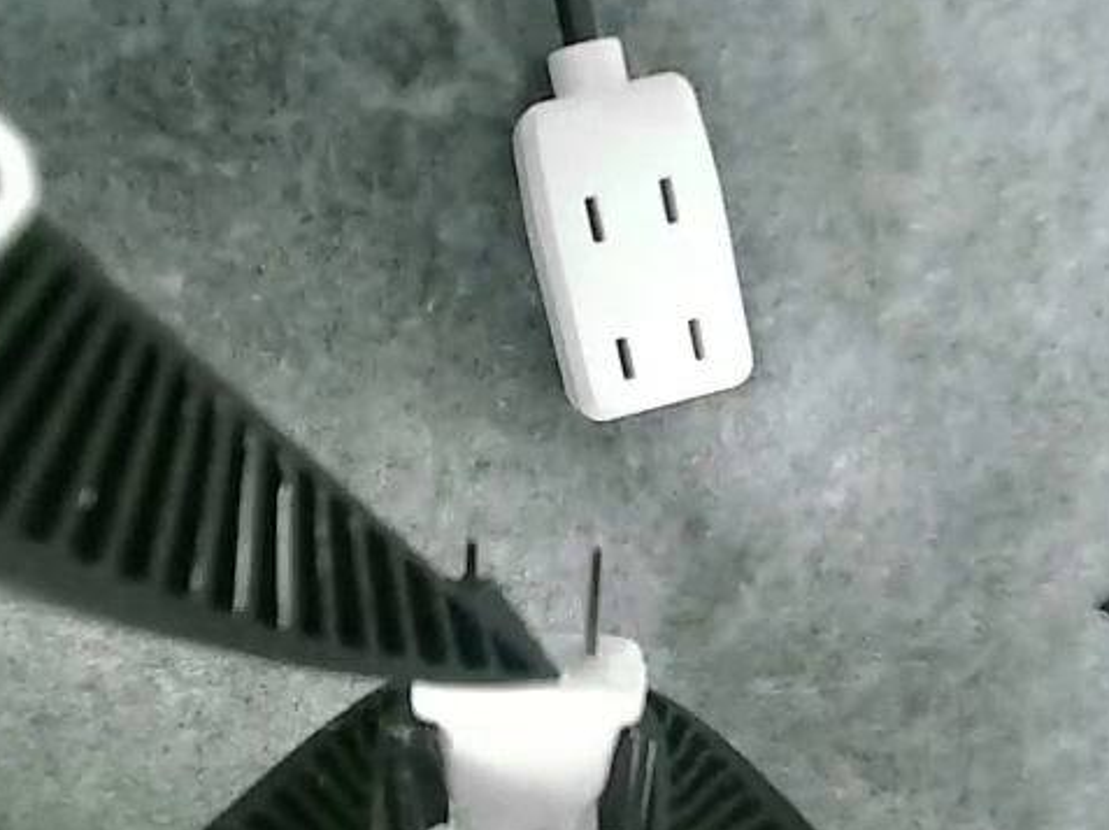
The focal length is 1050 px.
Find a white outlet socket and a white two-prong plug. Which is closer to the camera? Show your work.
White outlet socket: pixel (633, 245), depth ~ 16.4 cm
White two-prong plug: pixel (519, 803), depth ~ 11.3 cm
Depths: 11.3 < 16.4
Answer: white two-prong plug
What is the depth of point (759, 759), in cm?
21.5
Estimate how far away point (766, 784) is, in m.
0.106
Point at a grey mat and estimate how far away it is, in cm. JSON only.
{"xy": [1028, 266], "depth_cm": 19.1}
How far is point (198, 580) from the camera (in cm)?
7.8
